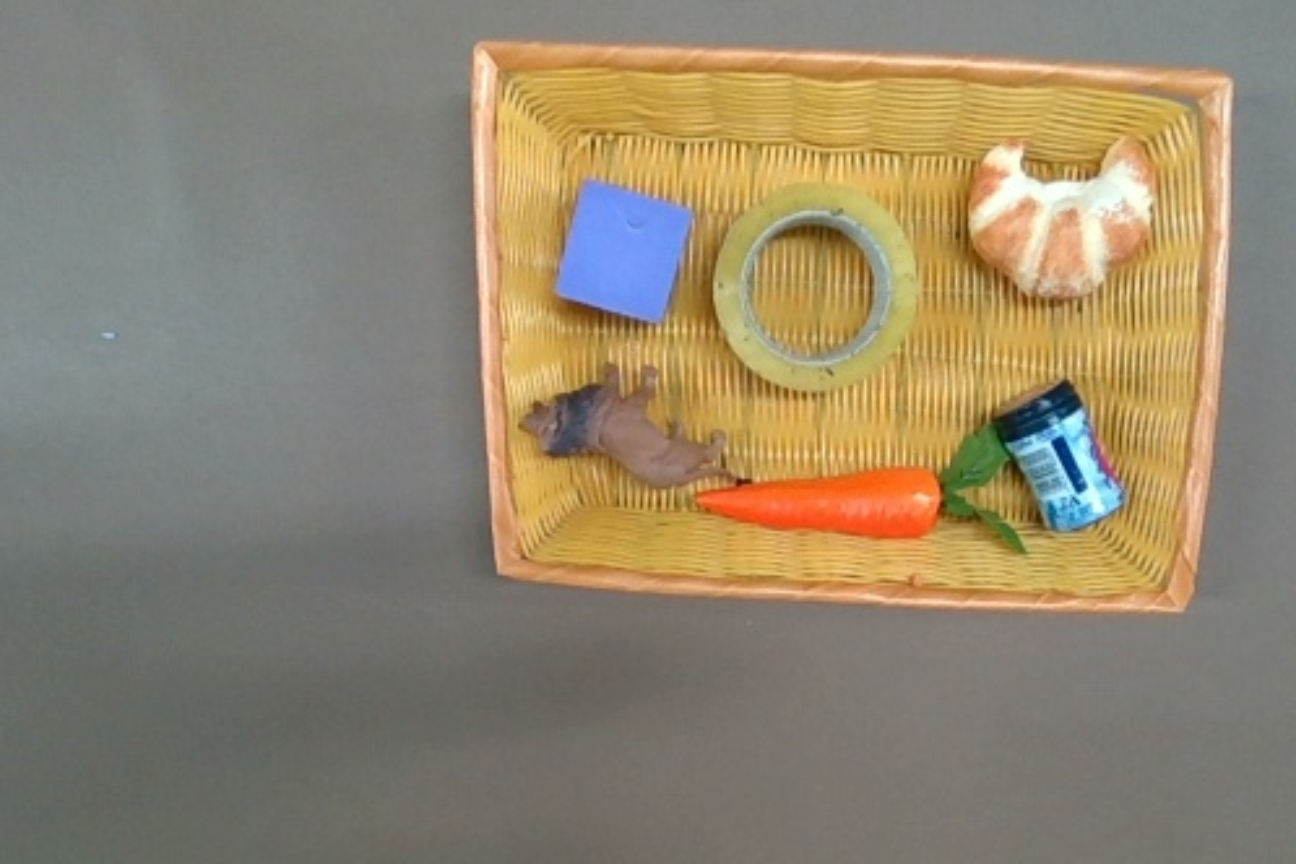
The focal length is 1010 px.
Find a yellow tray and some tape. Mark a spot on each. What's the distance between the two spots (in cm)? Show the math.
Yellow tray: pixel (706, 128), depth ≈ 56.3 cm
Tape: pixel (839, 206), depth ≈ 53.9 cm
Difference in the image plane ≈ 8.9 cm
Depth difference = 56.3 - 53.9 = 2.4 cm
Distance = √(difference in the image plane² + depth difference²) = √(8.9² + 2.4²) = 9.2 cm
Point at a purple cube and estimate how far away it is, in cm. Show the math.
Pixel: (625, 243)
Opposite edges: (607, 307), (639, 192)
Size in pixels = √((639 - 607)² + (307 - 192)²) = 119 px
True size ≈ 6.2 cm
Depth = focal length × true size / size in pixels = 1010 × 6.2 / 119 = 52.6 cm
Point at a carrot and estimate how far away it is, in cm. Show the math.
Pixel: (891, 503)
Opposite edges: (698, 502), (940, 502)
Size in pixels = 940 - 698 = 242 px
True size ≈ 14.2 cm
Depth = focal length × true size / size in pixels = 1010 × 14.2 / 242 = 59.3 cm
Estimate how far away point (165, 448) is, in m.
0.623
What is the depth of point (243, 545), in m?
0.631
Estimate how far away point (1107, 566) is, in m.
0.587
